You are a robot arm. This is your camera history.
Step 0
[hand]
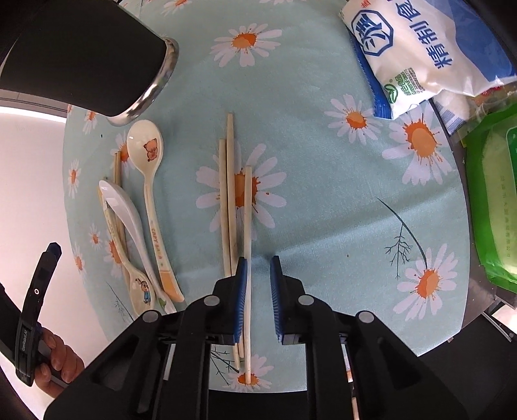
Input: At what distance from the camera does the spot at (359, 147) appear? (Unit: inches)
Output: 4.3 in
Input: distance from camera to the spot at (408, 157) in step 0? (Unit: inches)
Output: 3.9 in
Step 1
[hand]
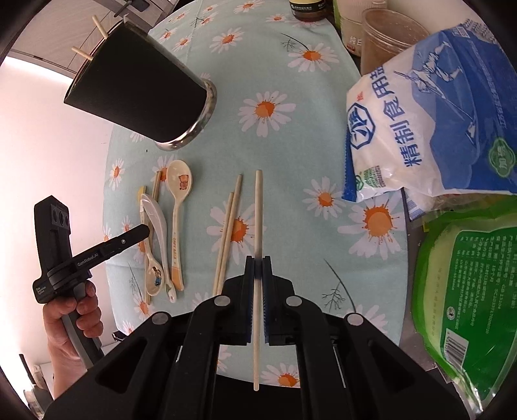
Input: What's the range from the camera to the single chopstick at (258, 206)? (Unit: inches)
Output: 5.2 in
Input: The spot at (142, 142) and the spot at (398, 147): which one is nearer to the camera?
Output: the spot at (398, 147)
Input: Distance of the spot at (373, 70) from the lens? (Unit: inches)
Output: 4.8 in
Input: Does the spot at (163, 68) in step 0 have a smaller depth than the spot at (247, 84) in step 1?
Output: yes
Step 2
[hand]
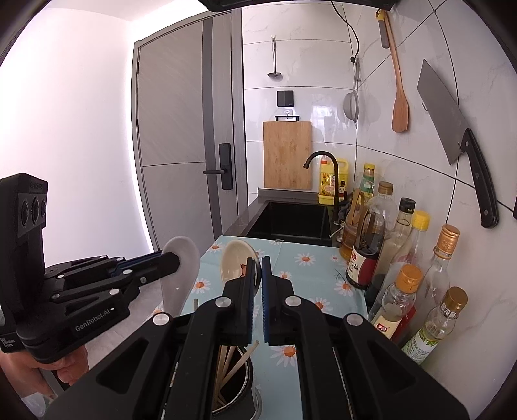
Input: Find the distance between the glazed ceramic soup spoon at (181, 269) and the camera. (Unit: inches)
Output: 6.3 in
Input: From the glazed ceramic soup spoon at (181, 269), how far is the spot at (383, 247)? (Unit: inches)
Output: 14.3 in
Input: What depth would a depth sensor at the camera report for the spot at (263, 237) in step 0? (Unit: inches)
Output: 5.1 in
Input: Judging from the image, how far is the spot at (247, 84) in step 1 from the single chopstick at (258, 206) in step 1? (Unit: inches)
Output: 6.8 in
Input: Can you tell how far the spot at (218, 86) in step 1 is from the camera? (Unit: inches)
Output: 8.8 in
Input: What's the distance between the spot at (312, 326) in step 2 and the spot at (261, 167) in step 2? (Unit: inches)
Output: 41.7 in
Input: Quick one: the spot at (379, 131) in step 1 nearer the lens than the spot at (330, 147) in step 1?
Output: yes
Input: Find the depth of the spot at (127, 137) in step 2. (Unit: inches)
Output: 48.1 in
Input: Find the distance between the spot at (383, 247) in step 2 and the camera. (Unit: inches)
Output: 13.1 in
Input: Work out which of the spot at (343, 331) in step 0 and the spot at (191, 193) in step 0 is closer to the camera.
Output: the spot at (343, 331) in step 0
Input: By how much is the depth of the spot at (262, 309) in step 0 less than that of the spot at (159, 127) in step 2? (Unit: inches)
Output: 40.6 in
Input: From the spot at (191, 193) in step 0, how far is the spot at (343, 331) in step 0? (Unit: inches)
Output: 5.1 in
